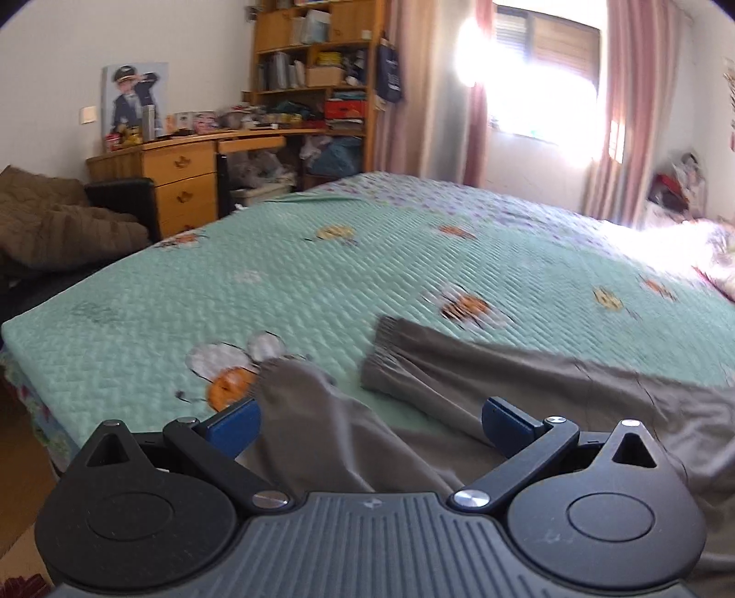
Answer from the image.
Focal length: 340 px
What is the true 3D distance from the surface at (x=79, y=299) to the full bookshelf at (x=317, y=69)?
About 224.6 centimetres
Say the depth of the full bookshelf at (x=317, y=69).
About 188.1 centimetres
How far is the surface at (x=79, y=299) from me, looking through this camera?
About 37.9 centimetres
